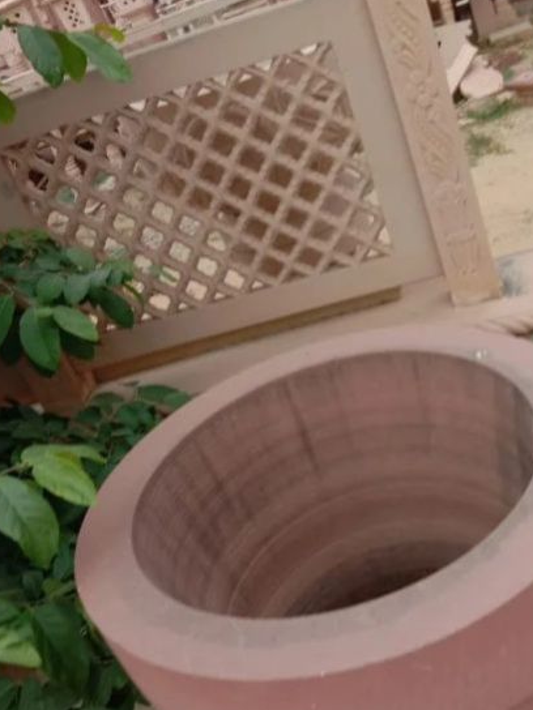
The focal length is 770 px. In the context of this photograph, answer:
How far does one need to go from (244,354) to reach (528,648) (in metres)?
1.33

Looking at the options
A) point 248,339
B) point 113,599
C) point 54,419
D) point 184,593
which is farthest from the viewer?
point 248,339

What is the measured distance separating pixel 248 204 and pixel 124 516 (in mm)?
1062

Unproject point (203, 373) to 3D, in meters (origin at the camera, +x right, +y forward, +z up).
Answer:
(-0.16, 1.98, -0.05)

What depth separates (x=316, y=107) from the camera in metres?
1.78

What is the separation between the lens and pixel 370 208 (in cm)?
186

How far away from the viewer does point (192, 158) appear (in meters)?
2.00

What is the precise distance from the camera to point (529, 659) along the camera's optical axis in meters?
0.73

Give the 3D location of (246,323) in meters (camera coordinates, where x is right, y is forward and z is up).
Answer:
(-0.05, 2.00, 0.08)

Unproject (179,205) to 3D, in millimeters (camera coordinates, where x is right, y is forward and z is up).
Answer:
(-209, 1911, 361)

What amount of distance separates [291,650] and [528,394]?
1.49 feet

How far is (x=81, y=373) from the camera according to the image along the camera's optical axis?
80.0 inches

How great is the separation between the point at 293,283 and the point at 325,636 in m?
1.29

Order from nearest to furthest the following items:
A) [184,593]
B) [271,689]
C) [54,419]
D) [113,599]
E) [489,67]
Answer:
1. [271,689]
2. [113,599]
3. [184,593]
4. [54,419]
5. [489,67]

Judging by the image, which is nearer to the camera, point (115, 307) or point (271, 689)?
point (271, 689)

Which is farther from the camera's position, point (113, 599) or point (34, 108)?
point (34, 108)

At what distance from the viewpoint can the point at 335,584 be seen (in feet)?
4.69

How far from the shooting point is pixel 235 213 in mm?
2320

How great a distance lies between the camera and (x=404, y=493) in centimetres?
134

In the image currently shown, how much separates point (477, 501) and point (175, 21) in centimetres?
519

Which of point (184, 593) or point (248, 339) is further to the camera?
point (248, 339)

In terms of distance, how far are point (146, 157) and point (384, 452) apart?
3.14 ft

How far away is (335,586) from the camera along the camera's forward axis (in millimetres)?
1431
